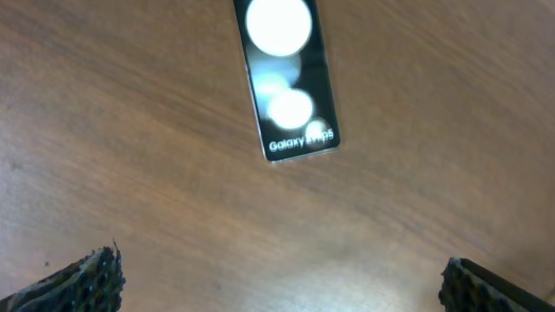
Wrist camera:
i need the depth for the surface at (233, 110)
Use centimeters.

Around 30.5 cm.

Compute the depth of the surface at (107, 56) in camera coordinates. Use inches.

Its depth is about 11.2 in.

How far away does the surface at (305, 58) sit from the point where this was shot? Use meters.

The surface at (305, 58) sits about 0.303 m away.

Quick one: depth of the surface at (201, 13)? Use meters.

Depth: 0.291 m.

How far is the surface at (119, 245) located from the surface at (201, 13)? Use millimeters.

My estimate is 212 mm.

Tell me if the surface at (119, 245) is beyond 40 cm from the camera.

No.

